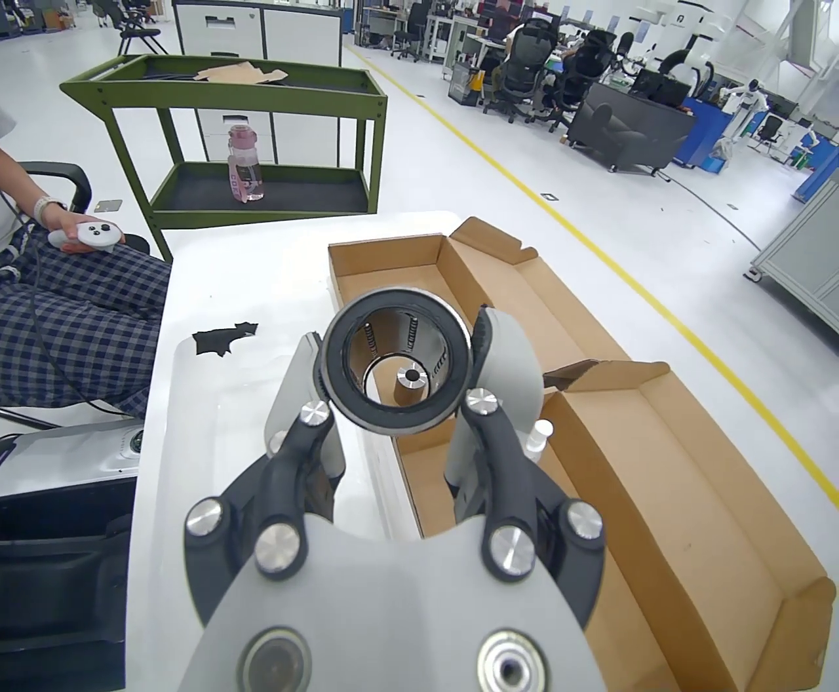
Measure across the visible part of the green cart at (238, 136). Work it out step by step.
Actual size ≈ 67.3 cm
Edges: (121, 164), (386, 101)
Size in the image = sqrt((386 - 121)^2 + (164 - 101)^2) = 272 px
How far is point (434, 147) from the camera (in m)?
2.69
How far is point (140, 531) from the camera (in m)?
0.29
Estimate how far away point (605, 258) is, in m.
1.88
